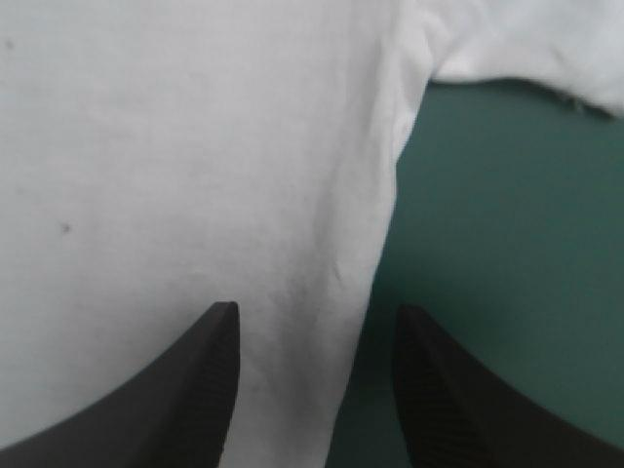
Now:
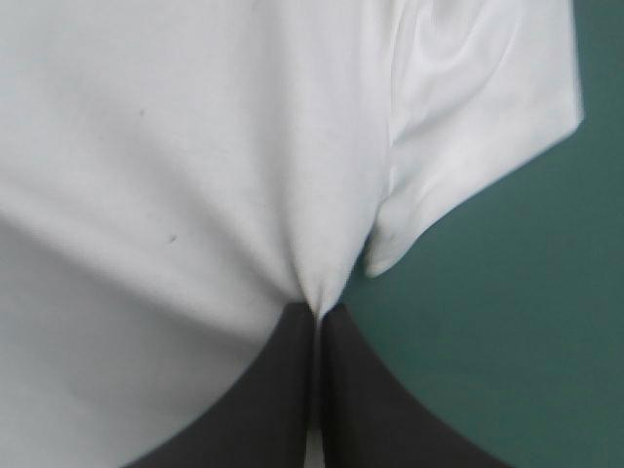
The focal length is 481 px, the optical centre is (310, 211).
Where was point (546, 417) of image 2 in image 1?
out of view
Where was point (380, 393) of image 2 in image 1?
on the gripper
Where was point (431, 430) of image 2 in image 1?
on the gripper
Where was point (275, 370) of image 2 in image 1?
on the gripper
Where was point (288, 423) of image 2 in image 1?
on the gripper
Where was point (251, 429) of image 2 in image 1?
on the gripper
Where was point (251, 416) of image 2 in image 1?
on the gripper
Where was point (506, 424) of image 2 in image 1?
out of view
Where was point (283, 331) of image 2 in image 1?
on the gripper
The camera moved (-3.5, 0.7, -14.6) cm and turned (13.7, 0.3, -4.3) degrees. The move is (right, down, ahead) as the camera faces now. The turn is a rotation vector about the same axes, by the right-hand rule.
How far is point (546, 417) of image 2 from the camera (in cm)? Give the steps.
In image 1: out of view, so can't triangulate
Depth ≈ 26.6 cm
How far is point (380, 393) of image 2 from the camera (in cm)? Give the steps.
In image 1: it moves with the camera, so can't triangulate
Depth ≈ 7.9 cm
